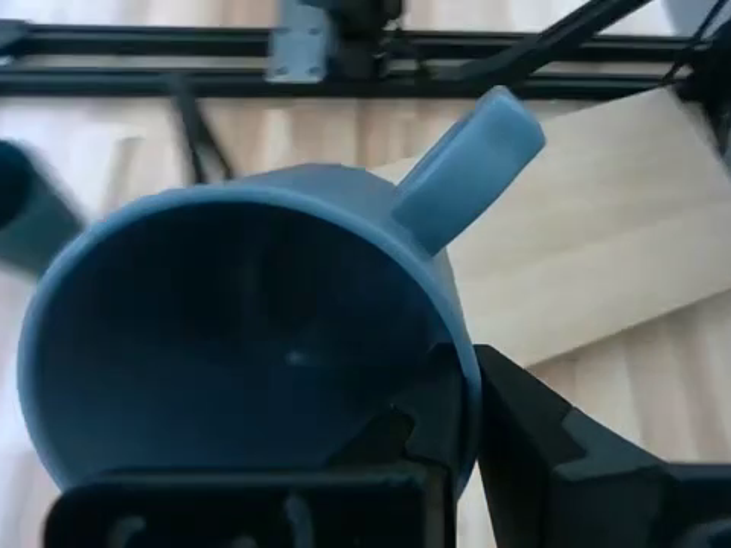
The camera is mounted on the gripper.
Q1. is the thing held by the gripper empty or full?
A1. Looks empty

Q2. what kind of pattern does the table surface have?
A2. It has a wood-grain look with strips in lighter and darker tan.

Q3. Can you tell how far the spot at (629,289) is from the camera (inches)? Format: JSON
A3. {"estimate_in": 14.1}

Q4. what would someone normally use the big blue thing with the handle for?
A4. It's a mug, normally used for drinking things like coffee or tea.

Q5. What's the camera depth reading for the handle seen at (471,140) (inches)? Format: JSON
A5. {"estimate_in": 3.5}

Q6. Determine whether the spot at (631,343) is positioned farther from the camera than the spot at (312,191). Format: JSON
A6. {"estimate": true}

